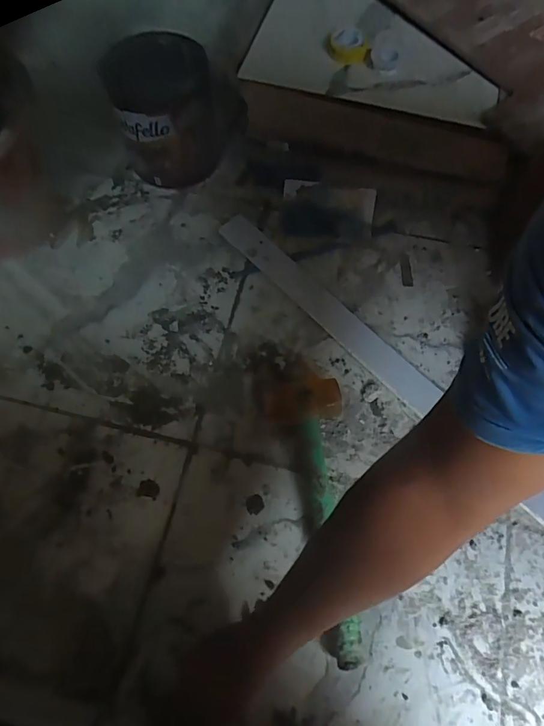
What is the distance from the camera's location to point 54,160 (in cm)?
69.1

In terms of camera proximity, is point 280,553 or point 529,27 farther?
point 529,27

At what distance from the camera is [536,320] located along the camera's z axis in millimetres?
206

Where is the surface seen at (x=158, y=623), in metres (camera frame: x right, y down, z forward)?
(-0.129, 0.295, 0.486)

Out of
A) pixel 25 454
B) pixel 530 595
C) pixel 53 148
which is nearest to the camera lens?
pixel 530 595

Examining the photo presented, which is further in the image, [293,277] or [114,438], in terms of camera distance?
[293,277]

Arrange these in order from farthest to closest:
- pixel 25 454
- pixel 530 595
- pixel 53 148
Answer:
pixel 53 148, pixel 25 454, pixel 530 595

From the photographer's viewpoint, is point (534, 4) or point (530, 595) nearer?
point (530, 595)

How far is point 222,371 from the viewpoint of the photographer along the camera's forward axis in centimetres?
60.1

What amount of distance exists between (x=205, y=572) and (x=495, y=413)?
40.1 cm

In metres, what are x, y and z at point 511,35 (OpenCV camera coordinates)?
(0.350, -0.479, 0.629)

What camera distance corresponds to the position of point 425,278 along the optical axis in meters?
0.65

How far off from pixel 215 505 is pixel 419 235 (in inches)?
20.05

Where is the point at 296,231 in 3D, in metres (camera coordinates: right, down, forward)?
(0.040, -0.215, 0.704)

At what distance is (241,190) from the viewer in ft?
2.41

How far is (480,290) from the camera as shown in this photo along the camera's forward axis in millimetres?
635

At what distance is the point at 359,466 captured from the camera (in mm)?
549

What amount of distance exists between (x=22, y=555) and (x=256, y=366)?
1.193 feet

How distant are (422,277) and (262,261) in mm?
245

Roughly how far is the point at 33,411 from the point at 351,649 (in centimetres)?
48.8

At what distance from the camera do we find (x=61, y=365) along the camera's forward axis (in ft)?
1.99

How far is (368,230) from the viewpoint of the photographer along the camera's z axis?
69.7 cm

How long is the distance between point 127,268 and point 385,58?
486mm
